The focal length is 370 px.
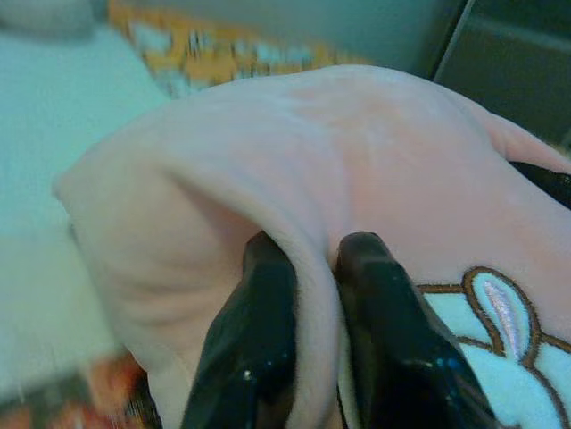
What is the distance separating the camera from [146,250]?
112mm

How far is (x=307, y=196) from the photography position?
106 mm

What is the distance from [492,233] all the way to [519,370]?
47 mm

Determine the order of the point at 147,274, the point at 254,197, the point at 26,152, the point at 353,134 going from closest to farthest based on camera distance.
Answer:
the point at 254,197 → the point at 147,274 → the point at 353,134 → the point at 26,152

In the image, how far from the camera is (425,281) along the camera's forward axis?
0.103m

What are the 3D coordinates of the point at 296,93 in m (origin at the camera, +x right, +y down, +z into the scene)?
(0.005, -0.059, 0.174)

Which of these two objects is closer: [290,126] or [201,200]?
[201,200]

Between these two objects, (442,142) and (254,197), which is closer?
(254,197)

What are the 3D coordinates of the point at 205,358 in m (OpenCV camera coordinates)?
(-0.014, 0.024, 0.061)

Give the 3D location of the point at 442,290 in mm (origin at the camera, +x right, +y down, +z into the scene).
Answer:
(43, 21, 101)

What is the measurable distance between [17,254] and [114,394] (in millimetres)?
165

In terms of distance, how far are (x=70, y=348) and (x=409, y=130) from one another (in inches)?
10.36

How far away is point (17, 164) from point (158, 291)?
42.2cm

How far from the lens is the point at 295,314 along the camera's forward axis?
0.210 feet

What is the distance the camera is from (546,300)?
104 millimetres

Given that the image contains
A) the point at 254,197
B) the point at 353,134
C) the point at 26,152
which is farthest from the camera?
the point at 26,152

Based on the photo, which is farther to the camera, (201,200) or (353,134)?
(353,134)

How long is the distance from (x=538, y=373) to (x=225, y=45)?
3.316ft

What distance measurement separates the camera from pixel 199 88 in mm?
718

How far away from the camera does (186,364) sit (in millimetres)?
108

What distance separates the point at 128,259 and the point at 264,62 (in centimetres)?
89.0

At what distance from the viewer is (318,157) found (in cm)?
12.4

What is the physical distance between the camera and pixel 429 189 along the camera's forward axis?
12.8 centimetres
